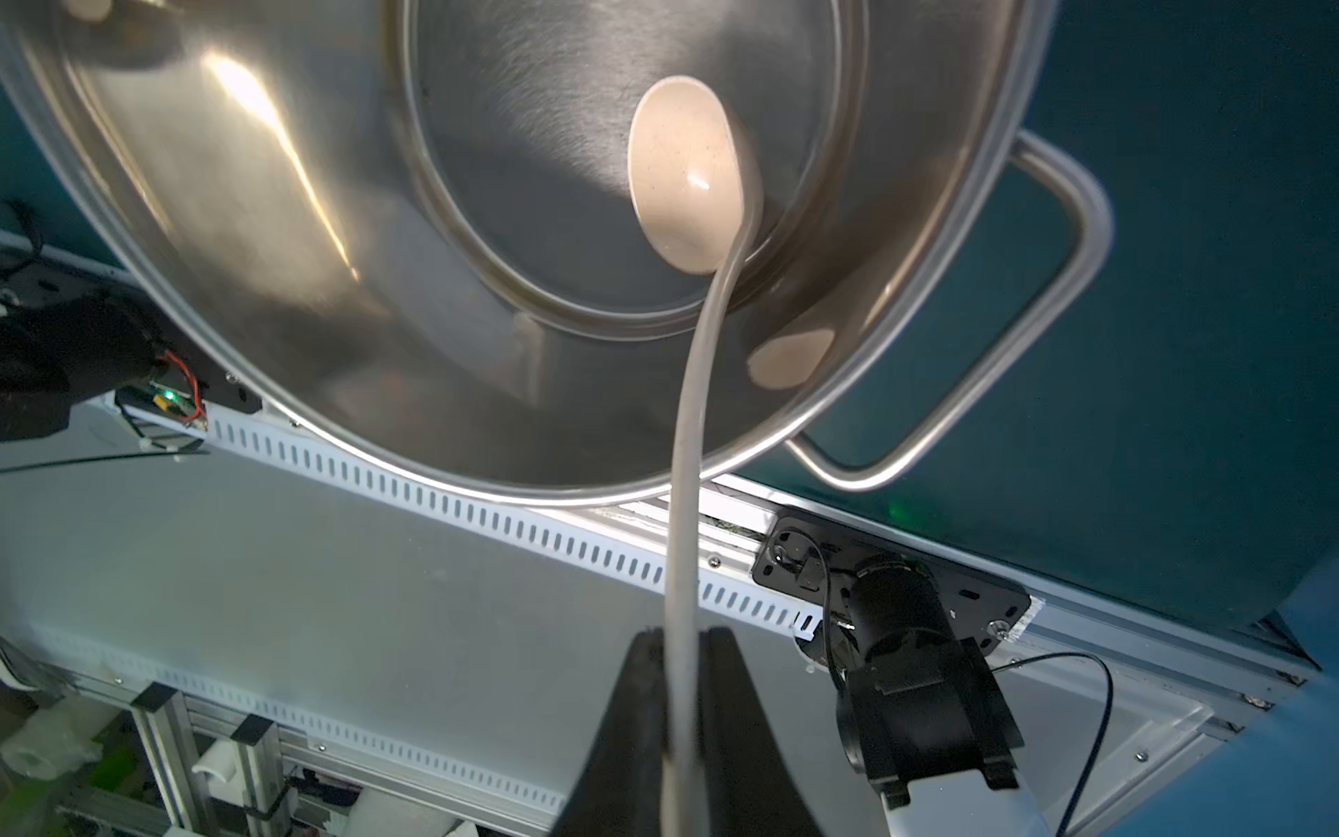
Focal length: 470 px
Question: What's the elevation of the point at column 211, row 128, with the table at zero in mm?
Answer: Approx. 124 mm

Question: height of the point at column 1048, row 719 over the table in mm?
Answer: Approx. 0 mm

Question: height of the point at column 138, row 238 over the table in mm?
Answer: Approx. 174 mm

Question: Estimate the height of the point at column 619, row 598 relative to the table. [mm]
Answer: Approx. 0 mm

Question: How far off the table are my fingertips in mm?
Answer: Approx. 235 mm

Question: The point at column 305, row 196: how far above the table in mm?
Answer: Approx. 93 mm

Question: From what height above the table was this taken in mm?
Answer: Approx. 300 mm

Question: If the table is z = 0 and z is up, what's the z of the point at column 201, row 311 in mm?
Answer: Approx. 171 mm

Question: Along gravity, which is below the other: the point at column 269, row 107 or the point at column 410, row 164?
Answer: The point at column 410, row 164

